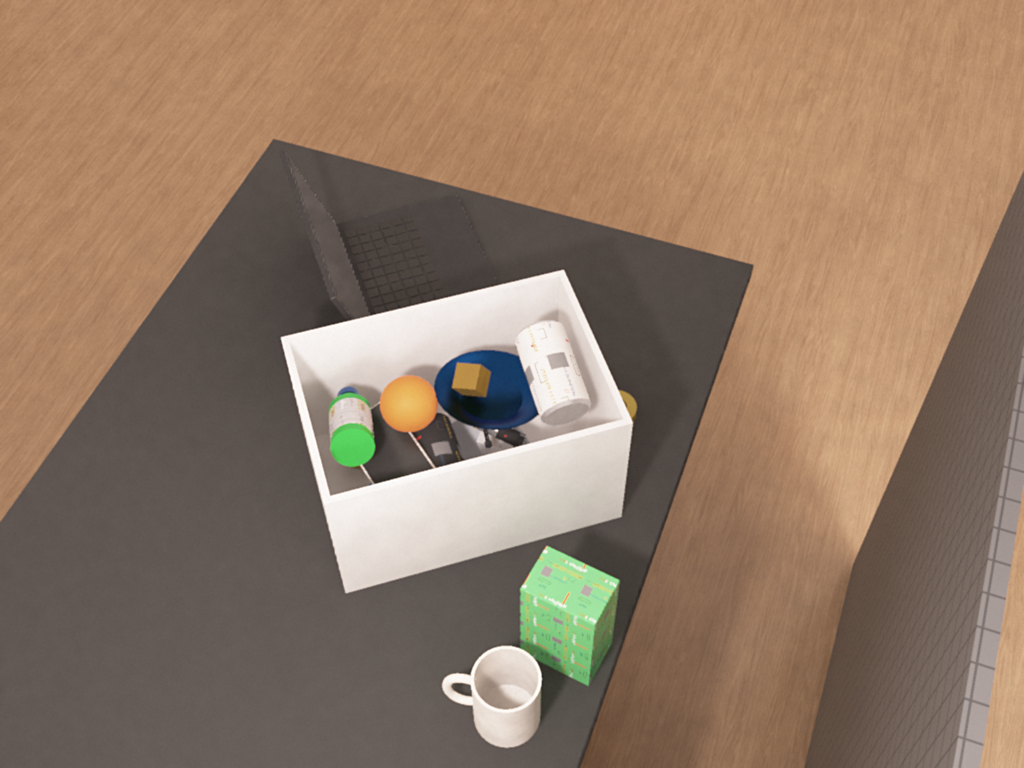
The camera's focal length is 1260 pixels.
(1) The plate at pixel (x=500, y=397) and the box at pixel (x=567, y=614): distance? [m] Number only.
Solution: 0.33
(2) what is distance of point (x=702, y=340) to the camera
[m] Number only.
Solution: 1.88
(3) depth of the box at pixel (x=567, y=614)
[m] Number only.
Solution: 1.43
